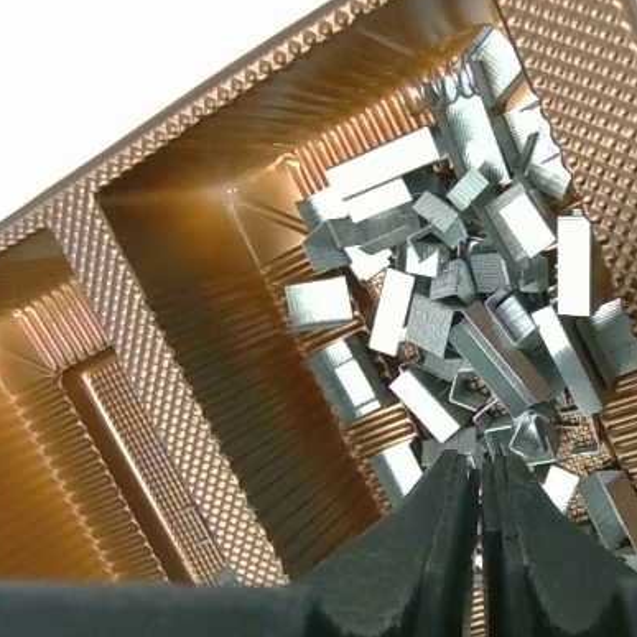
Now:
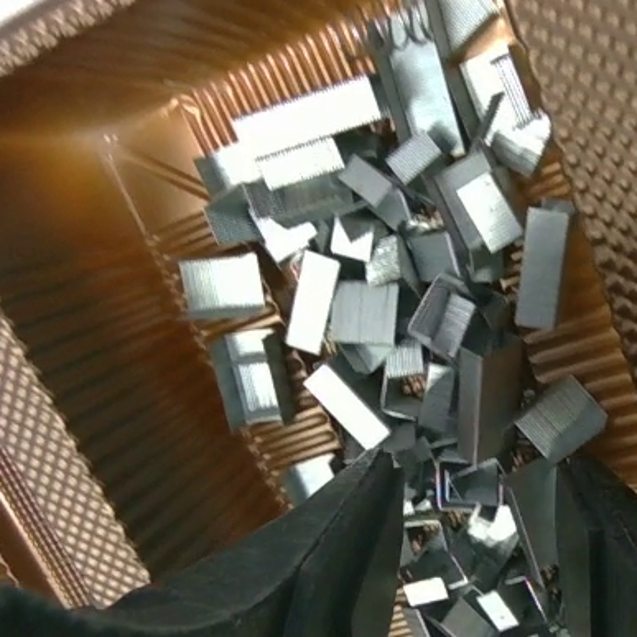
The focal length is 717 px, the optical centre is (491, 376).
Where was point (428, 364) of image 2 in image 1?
[487, 359]
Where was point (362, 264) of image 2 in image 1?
[430, 279]
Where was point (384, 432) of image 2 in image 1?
[454, 426]
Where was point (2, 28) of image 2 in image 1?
[162, 115]
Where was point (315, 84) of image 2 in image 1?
[388, 136]
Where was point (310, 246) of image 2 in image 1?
[390, 266]
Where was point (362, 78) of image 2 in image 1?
[424, 128]
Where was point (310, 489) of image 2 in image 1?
[398, 477]
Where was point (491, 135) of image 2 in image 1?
[529, 167]
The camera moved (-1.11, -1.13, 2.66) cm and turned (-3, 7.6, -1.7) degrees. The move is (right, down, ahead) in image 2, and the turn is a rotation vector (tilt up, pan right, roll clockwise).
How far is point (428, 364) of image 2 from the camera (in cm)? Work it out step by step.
Same point in image 1: (487, 359)
Lens distortion: small
Without the rotation = (487, 359) rotated by (3, -7.6, 1.7) degrees = (392, 319)
Disparity in y = 319 - 364 = -45 px
Pixels from centre = 319 - 376 = -57 px
Depth = (focal length × move down - pixels from centre × move ahead) / disparity = (717 × (-1.13) - (-57) × 2.66) / (-45) = (-810.21 - (-151.62)) / (-45) = -658.59 / (-45) = 14.6 cm
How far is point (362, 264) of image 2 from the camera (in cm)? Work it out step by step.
Same point in image 1: (430, 279)
Lens distortion: small
Without the rotation = (430, 279) rotated by (3, -7.6, 1.7) degrees = (335, 235)
Disparity in y = 235 - 264 = -29 px
Pixels from centre = 235 - 376 = -141 px
Depth = (focal length × move down - pixels from centre × move ahead) / disparity = (717 × (-1.13) - (-141) × 2.66) / (-29) = (-810.21 - (-375.06)) / (-29) = -435.15 / (-29) = 15.0 cm
